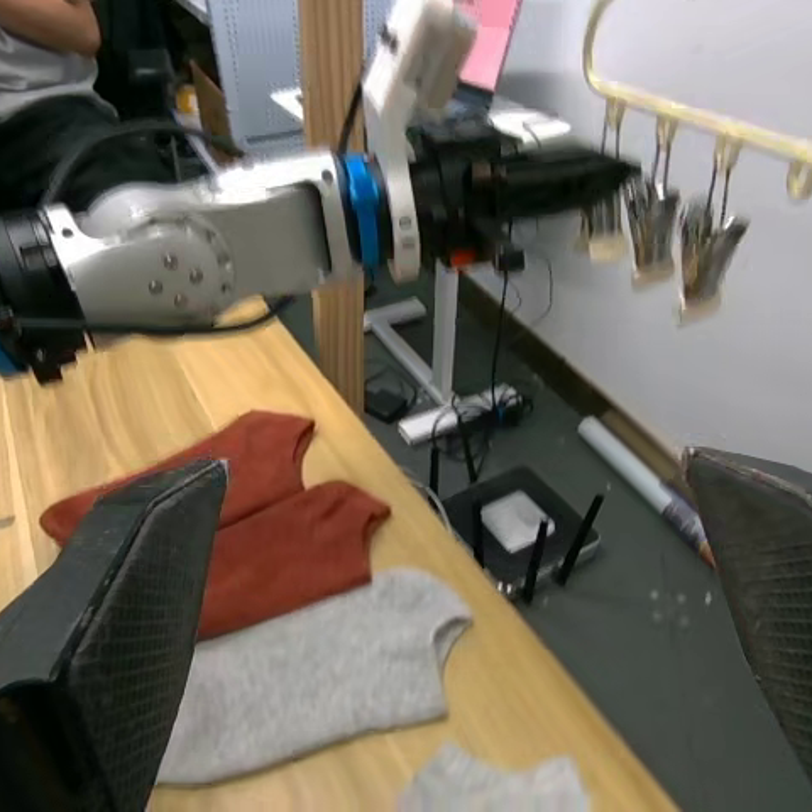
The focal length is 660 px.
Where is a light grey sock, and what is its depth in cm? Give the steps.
Position in the image: (455, 782)
Opposite edges: (415, 778), (579, 778)
Span in the image = 579 − 415 = 164 px
Physical span ≈ 7.8 cm
Depth = focal length × physical span / span in the image = 660 × 7.8 / 164 = 31.4 cm
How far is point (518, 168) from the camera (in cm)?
30.6
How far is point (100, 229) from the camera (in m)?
0.274
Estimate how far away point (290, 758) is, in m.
0.322
